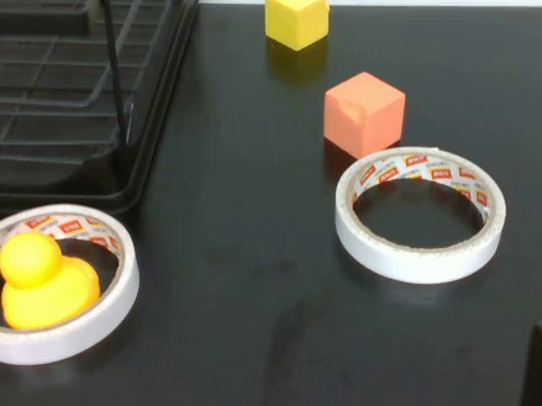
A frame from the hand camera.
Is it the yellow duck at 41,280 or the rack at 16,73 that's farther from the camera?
The rack.
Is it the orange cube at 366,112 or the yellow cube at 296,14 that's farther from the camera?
The yellow cube.
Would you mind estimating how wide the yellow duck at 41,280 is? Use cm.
4.7cm.
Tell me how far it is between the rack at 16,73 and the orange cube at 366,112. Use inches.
10.4in.
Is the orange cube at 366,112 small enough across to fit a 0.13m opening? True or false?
True.
